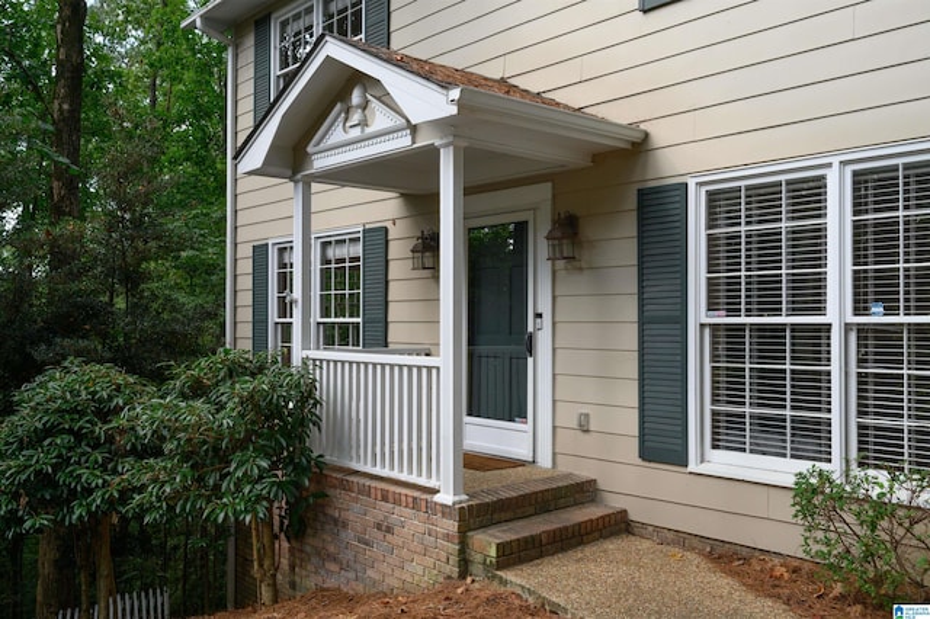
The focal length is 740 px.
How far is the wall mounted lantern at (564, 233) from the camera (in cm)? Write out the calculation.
Edge pixels: (562, 212), (561, 260)
Physical size: about 34.2 cm
Size in pixels = sqrt((562 - 561)^2 + (260 - 212)^2) = 48 px
Distance from the camera = focal length * physical size / size in pixels = 740 * 34.2 / 48 = 527.3 cm
